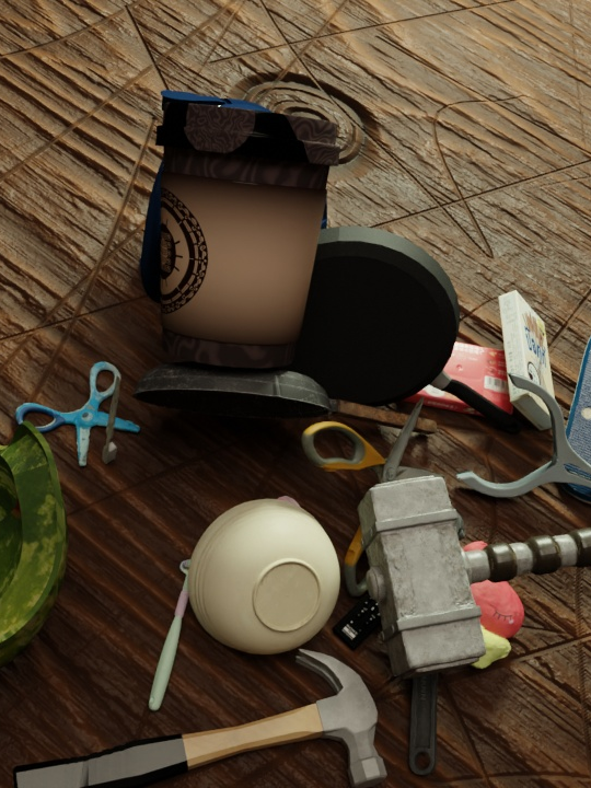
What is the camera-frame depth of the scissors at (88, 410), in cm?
109.5
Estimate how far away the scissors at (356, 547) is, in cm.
103.0
